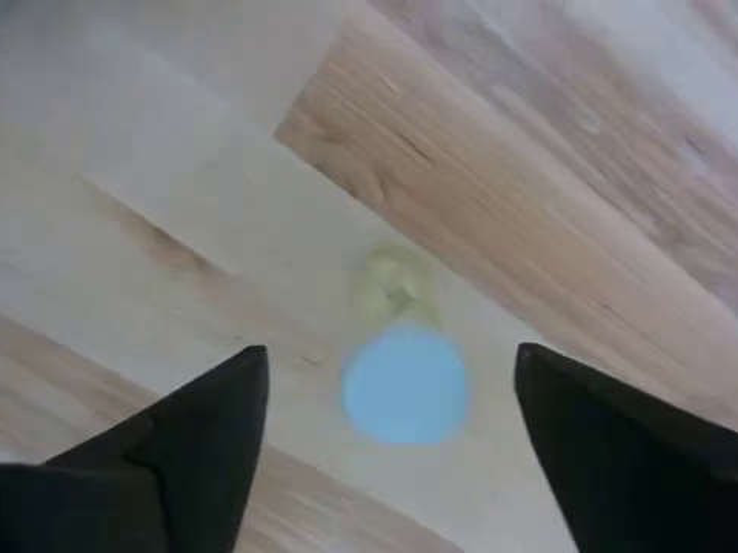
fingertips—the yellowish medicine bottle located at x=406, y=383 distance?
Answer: 1.1 cm.
